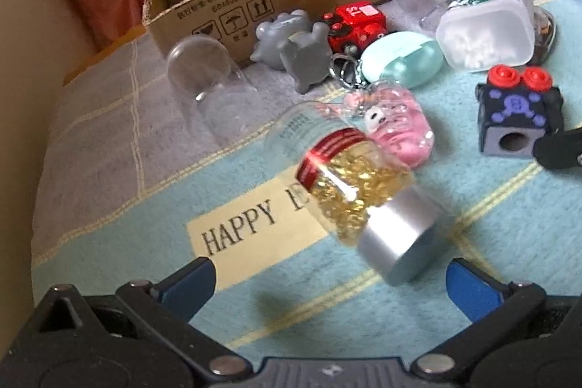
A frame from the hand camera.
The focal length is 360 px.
Pushing the bottle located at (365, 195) to the grey toy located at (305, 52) moves it, in depth from the camera, farther
Against the bottle, in depth from the camera, the red toy car is farther.
Toward the grey toy, the bottle must move in the image in this vertical direction: up.
Looking at the image, the bottle is positioned relative to the red toy car in this vertical direction: down.
